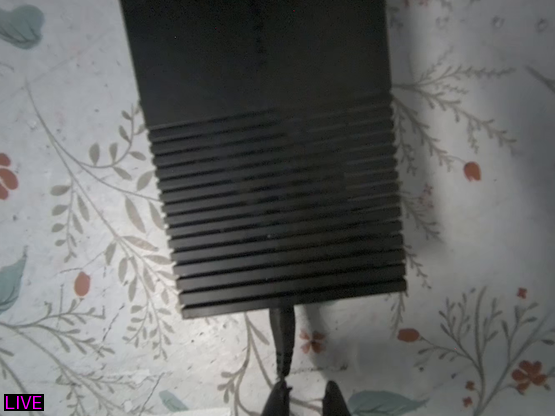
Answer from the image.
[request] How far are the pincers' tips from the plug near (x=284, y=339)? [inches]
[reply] The distance from the fingertips to the plug near (x=284, y=339) is 0.7 inches.
